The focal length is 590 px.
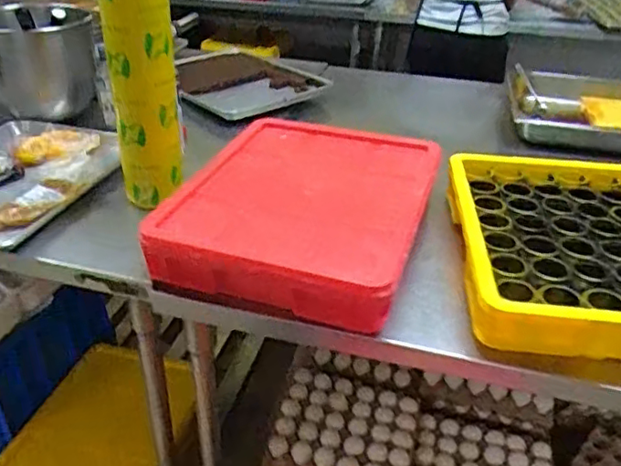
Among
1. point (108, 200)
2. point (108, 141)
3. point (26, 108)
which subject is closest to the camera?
point (108, 200)

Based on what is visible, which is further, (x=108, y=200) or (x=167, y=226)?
(x=108, y=200)

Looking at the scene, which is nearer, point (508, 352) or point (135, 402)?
point (508, 352)

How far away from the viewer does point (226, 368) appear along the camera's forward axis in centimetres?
170.3

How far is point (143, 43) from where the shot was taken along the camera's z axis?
91.0 centimetres

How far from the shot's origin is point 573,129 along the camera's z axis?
1.323m

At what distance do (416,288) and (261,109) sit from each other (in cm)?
73.6

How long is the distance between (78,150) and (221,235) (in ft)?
1.775

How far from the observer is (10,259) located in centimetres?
91.8

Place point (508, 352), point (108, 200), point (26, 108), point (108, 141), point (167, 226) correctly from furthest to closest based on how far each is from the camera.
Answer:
point (26, 108), point (108, 141), point (108, 200), point (167, 226), point (508, 352)

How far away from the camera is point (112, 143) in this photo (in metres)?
1.233

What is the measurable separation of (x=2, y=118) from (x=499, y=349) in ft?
3.910

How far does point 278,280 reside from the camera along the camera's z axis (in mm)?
775

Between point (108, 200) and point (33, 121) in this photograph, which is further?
point (33, 121)

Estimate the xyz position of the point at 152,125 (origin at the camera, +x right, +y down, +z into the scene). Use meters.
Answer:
(-0.259, -0.175, 0.946)

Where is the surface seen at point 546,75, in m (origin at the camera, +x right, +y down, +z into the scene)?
(0.616, -0.412, 1.563)

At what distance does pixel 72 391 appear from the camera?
1528 millimetres

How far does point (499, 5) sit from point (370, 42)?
56.2 cm

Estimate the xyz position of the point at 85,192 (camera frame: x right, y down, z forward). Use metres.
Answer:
(-0.420, -0.076, 1.076)

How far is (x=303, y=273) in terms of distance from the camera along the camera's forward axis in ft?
2.469

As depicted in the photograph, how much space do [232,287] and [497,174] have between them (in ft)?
1.749

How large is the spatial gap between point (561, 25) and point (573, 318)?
7.017 feet

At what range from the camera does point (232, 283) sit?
2.652 feet
